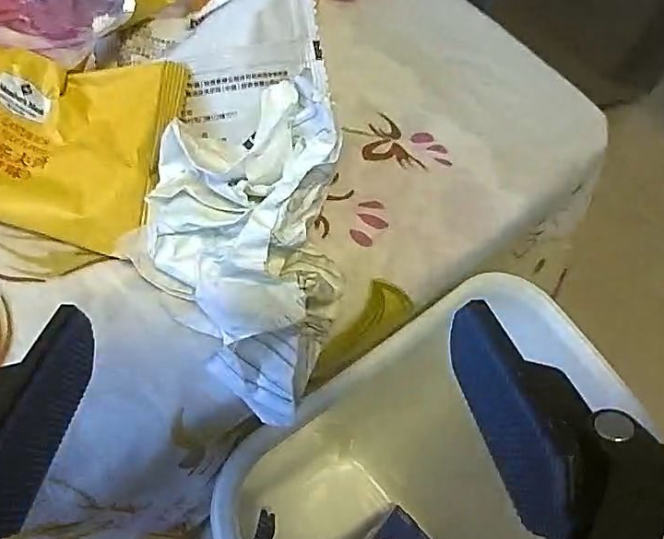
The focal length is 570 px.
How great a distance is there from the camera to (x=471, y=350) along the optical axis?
10.9cm

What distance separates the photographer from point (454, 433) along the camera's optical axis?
40.3cm

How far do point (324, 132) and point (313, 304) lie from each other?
0.176ft

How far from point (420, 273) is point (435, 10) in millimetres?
239

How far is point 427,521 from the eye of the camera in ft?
1.522

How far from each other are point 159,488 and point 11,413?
4.26 inches

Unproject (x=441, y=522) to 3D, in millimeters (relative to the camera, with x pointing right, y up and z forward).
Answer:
(97, -223, 454)

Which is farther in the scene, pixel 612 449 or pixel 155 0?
pixel 155 0

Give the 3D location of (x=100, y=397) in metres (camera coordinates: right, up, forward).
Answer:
(-0.066, -0.039, 0.154)

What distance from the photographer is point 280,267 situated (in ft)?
0.503

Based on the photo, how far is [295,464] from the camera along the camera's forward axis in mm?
441

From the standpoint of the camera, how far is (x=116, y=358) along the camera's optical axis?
0.161m

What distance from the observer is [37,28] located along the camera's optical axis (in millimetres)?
227

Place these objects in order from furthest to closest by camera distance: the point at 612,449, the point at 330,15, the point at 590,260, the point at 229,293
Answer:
the point at 590,260
the point at 330,15
the point at 229,293
the point at 612,449

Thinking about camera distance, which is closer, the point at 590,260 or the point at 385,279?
the point at 385,279

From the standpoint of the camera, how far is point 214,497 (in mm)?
195

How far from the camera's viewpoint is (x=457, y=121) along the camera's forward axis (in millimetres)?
295

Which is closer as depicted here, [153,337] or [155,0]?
[153,337]

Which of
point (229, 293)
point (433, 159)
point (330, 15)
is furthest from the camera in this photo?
point (330, 15)

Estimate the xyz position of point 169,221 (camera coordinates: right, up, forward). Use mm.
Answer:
(-49, 14, 166)

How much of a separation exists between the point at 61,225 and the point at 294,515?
0.341 meters

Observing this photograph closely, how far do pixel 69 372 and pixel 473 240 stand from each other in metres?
0.187
